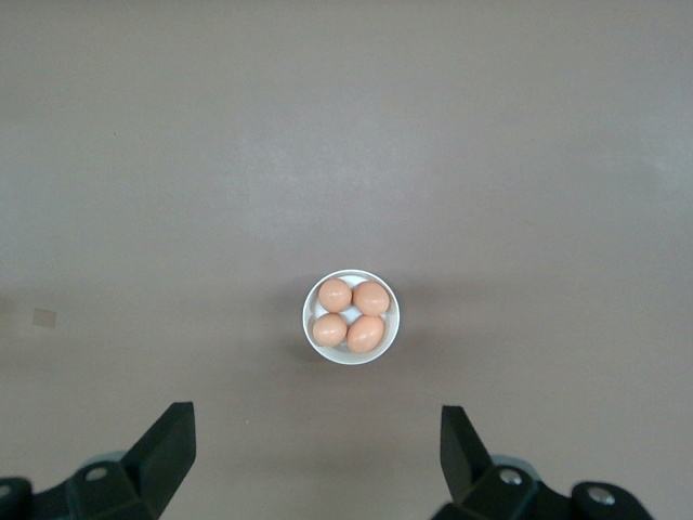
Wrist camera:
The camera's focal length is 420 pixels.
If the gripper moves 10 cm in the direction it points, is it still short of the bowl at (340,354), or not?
Yes.

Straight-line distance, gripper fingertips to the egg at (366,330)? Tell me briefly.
Something like 35.5 cm.

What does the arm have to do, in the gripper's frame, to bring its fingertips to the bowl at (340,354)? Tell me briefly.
You'd move 0.3 cm right, 10.0 cm down and 35.6 cm forward.

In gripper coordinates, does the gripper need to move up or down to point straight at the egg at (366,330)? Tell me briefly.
It's down.

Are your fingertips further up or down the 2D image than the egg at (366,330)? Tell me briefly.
The fingertips are further down in the 2D image.

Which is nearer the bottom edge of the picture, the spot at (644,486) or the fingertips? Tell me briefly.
The spot at (644,486) is closer to the bottom edge than the fingertips.

